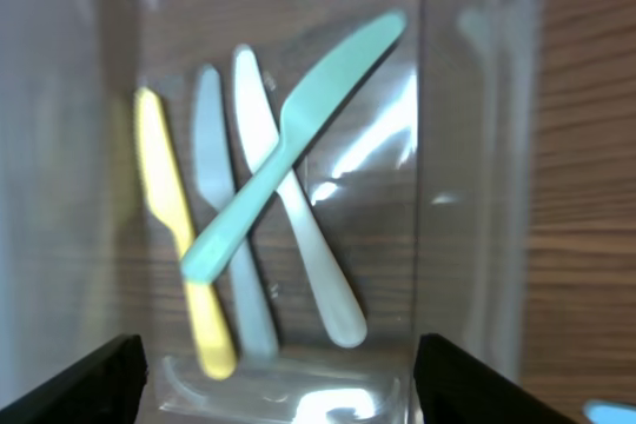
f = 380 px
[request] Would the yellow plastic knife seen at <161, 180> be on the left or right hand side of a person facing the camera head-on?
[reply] right
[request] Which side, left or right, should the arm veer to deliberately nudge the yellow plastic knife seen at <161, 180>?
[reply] left
